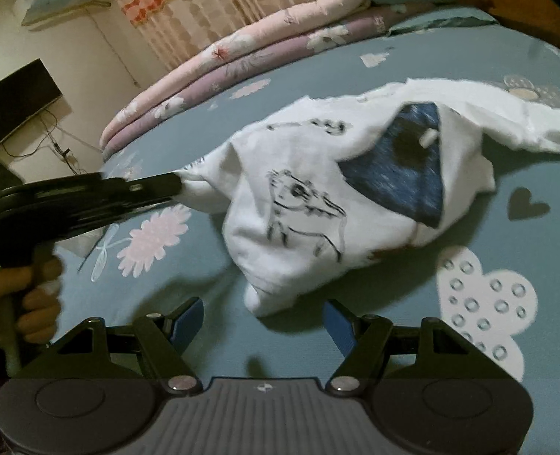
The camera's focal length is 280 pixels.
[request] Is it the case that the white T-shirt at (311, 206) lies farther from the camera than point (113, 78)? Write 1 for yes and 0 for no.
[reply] 0
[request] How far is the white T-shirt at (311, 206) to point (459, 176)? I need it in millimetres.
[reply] 107 millimetres.
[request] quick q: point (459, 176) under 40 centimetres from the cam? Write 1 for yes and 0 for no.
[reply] 1
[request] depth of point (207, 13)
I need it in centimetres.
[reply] 190 centimetres.
